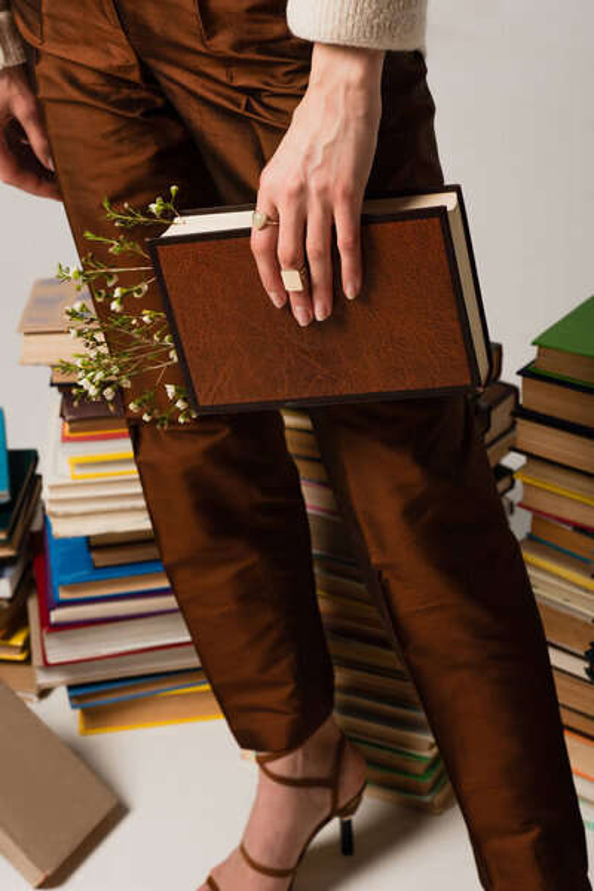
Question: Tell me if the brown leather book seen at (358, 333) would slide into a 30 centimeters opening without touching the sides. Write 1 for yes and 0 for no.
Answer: 1

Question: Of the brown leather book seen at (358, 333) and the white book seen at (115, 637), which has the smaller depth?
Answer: brown leather book

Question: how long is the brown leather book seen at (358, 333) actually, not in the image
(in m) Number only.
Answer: 0.240

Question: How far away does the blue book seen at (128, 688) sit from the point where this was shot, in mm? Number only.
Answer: 1907

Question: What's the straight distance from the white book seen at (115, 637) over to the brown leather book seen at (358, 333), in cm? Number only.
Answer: 61.2

